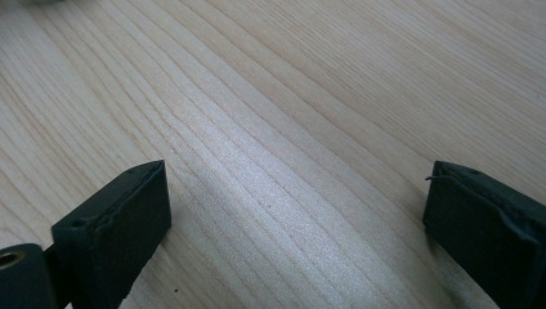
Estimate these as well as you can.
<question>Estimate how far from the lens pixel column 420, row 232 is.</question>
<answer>9.8 centimeters.</answer>
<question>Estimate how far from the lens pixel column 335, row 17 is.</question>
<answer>14.8 centimeters.</answer>
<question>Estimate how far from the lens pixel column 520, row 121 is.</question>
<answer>11.7 centimeters.</answer>
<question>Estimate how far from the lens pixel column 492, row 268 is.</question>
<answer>6.4 centimeters.</answer>
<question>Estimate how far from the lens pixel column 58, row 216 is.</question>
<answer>10.2 centimeters.</answer>
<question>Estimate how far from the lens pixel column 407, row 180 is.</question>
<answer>10.6 centimeters.</answer>
